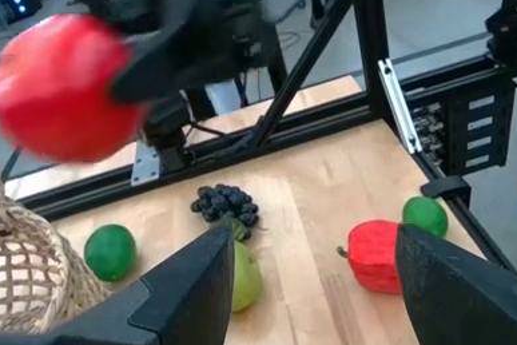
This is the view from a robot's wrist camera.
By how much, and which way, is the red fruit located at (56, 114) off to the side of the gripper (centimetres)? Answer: left 12.1 centimetres
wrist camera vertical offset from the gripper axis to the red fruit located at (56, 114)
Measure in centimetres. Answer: up 1.0 centimetres
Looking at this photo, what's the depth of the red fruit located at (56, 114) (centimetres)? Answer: 21.3 centimetres
